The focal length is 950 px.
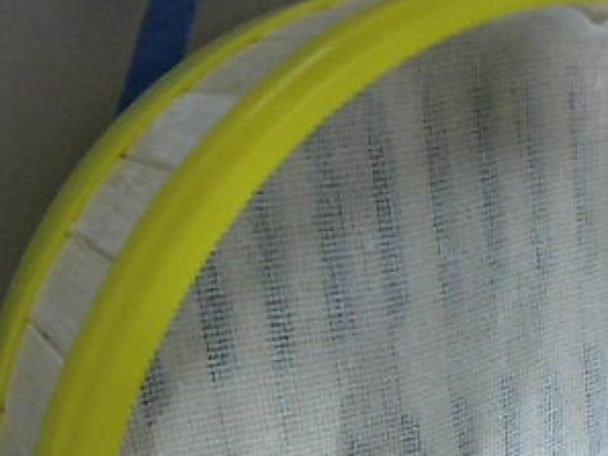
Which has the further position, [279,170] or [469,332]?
[469,332]

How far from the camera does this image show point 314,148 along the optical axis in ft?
0.629

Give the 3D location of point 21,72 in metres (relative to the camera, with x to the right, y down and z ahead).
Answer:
(-0.053, -0.029, 0.191)

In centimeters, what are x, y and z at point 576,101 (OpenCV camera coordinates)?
(6.2, -2.9, 21.4)

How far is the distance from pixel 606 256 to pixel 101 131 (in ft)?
0.407

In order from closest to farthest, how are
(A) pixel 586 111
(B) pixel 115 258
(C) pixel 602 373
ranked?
(B) pixel 115 258 → (A) pixel 586 111 → (C) pixel 602 373

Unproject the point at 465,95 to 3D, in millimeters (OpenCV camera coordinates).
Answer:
(35, -29, 205)

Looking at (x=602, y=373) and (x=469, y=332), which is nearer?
(x=469, y=332)

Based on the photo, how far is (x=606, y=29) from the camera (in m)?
0.201

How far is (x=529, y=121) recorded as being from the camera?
213mm

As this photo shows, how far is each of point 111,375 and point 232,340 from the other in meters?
0.049

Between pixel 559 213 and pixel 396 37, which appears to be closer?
pixel 396 37

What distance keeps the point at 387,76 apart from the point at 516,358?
0.256ft

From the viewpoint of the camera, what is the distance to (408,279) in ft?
0.685

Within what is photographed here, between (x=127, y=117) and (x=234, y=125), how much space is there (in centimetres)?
4.8

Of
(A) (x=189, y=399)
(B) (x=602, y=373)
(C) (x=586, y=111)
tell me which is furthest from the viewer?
(B) (x=602, y=373)

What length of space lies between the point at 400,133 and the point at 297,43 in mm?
41

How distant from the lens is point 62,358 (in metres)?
0.156

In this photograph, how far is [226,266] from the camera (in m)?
0.187

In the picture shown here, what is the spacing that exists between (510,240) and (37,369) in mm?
110

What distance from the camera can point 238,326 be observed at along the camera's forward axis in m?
0.190

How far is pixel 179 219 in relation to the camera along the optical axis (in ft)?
0.479

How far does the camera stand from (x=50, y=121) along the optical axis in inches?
7.66
